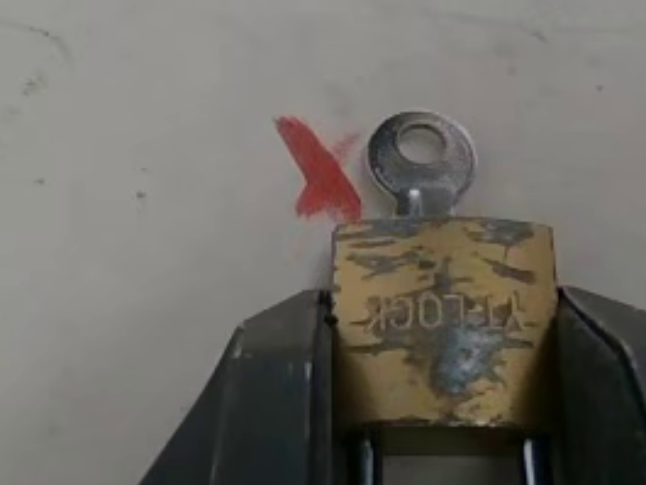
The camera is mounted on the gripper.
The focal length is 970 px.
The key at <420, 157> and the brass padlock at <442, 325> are 3.1 cm apart.
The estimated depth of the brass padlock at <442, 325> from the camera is 9.0 cm.
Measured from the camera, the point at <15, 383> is 10.7 cm away.
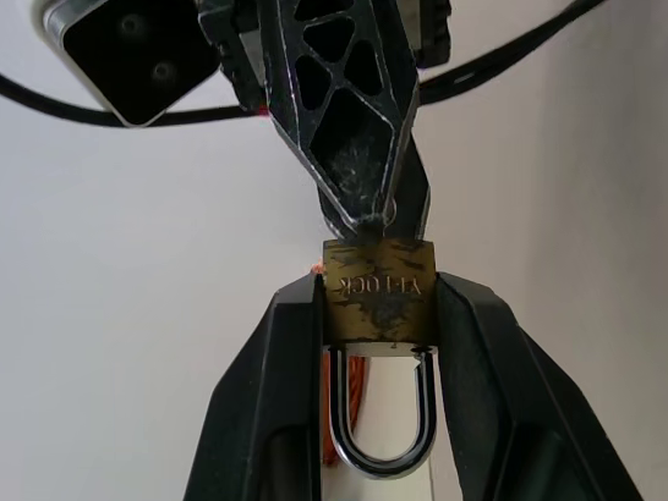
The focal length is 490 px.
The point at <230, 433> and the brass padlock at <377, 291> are 4.0 cm apart.
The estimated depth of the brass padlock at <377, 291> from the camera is 9.0 cm.
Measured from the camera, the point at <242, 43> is 12.7 cm away.
